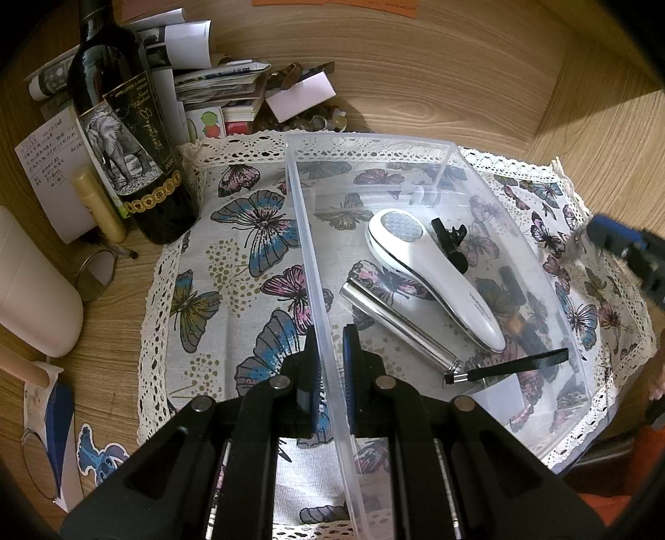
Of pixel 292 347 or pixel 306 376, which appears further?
pixel 292 347

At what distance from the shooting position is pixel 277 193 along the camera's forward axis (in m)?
0.243

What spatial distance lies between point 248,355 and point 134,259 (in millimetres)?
171

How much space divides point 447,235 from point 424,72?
0.257 meters

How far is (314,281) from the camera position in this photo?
0.114 meters

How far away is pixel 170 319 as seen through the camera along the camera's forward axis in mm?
169

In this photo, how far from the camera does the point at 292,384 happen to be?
7.7 centimetres

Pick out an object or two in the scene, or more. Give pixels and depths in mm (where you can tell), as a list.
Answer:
- cream tube (98, 206)
- elephant label (125, 137)
- wooden tabletop (416, 62): 257 mm
- black strap (516, 366): 125 mm
- black clip (449, 239): 216 mm
- clear rectangular plastic storage bin (437, 150)

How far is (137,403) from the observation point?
0.428 feet

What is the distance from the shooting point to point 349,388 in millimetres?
81

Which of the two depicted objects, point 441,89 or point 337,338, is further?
point 441,89

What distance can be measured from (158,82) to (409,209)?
271 millimetres

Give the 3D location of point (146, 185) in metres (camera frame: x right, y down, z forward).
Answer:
(-0.153, -0.068, 0.161)

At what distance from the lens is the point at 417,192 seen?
25.4cm

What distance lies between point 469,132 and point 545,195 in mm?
177

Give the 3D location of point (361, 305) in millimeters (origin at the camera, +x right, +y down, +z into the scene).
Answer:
(21, 27, 184)

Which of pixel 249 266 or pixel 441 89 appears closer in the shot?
pixel 249 266

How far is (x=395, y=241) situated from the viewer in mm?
182
